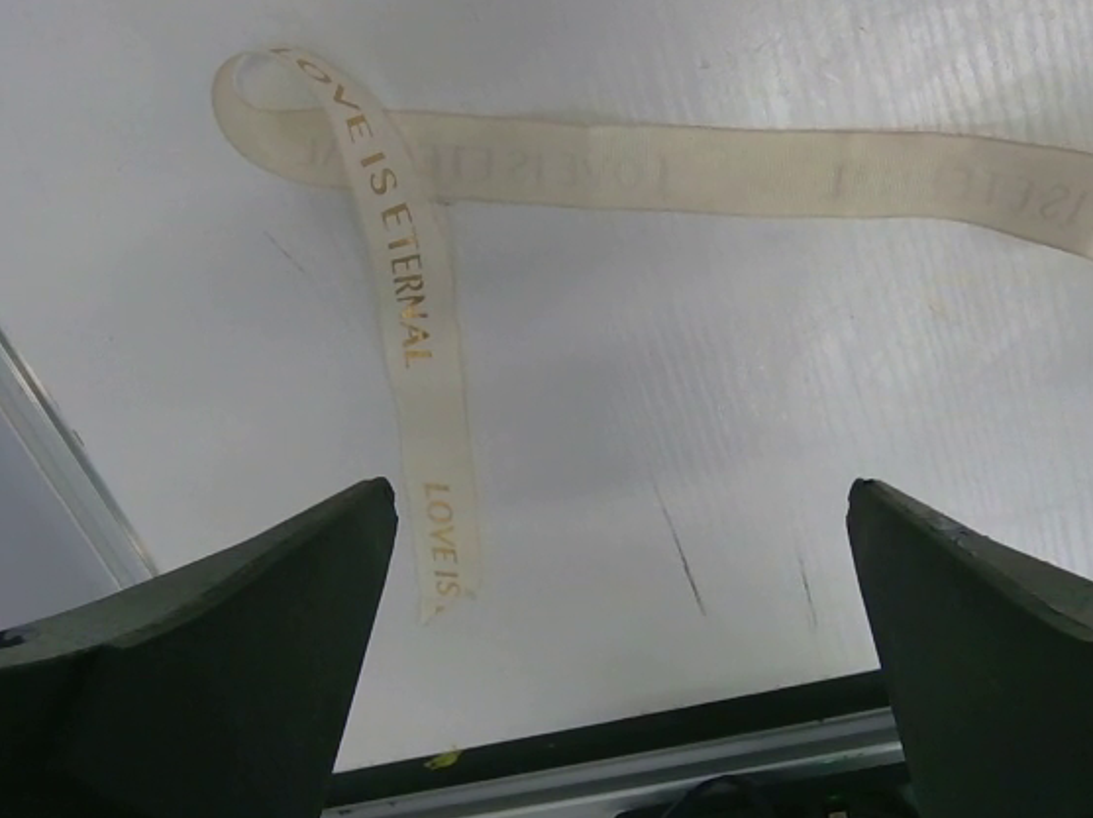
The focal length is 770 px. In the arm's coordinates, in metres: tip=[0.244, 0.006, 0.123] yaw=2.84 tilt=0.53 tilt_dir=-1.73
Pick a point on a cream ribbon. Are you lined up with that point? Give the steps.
Cream ribbon: pixel (1086, 204)
Where the gripper would land: (651, 340)
Offset right in the picture ≈ 0.128 m
Offset up in the picture ≈ 0.045 m
Picture right, in the arm's axes = (cos(yaw), sin(yaw)) = (cos(2.84), sin(2.84)) = (-0.955, 0.297)
Picture up, in the arm's axes = (-sin(yaw), cos(yaw)) = (-0.297, -0.955)
Move = offset right × picture right + offset up × picture up = 0.128 × (-0.955, 0.297) + 0.045 × (-0.297, -0.955) = (-0.136, -0.005) m
Target = tip + move = (0.244, 0.006) + (-0.136, -0.005) = (0.108, 0.001) m
Length of the move = √((-0.136)² + (-0.005)²) = 0.136 m
Lined up (within 0.02 m)? 0.136 ≥ 0.02, so no
